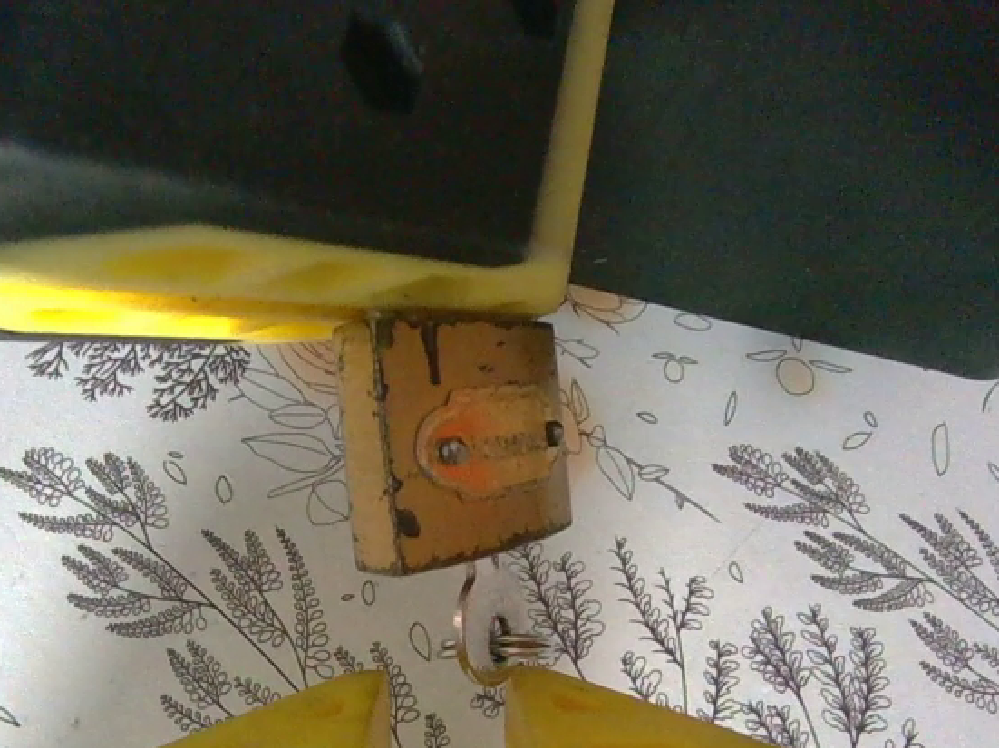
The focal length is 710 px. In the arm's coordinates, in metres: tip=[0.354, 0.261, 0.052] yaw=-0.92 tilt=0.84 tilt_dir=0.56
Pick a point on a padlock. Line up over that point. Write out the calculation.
Padlock: pixel (455, 444)
Spot straight below the gripper: (426, 712)
Offset right in the picture ~ -0.003 m
Offset up in the picture ~ 0.025 m
Picture right, in the arm's axes = (cos(yaw), sin(yaw)) = (cos(-0.92), sin(-0.92)) = (0.606, -0.796)
Picture up, in the arm's axes = (-sin(yaw), cos(yaw)) = (0.796, 0.606)
Move = offset right * picture right + offset up * picture up = -0.003 * (0.606, -0.796) + 0.025 * (0.796, 0.606) = (0.018, 0.018) m
New position = tip + move = (0.354, 0.261) + (0.018, 0.018) = (0.372, 0.279) m
Distance to move = sqrt(0.018**2 + 0.018**2) = 0.025 m
Lined up before the move (within 0.02 m)? 0.025 >= 0.02, so no
